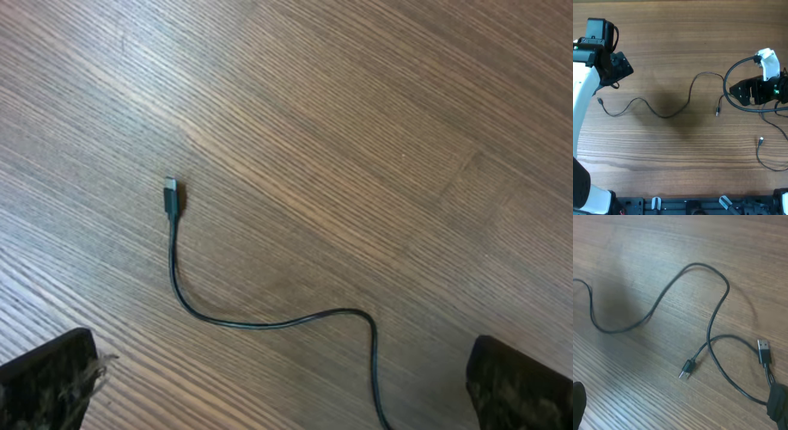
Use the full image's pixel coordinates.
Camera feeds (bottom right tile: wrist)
### How far left or right should I steer the arm to line up with the USB plug seen at column 763, row 353? (in inches)
It comes to 4.0 in right.

### If I'm looking through this camera, how far away is the USB plug seen at column 763, row 353? (in inches)
Close to 9.3 in.

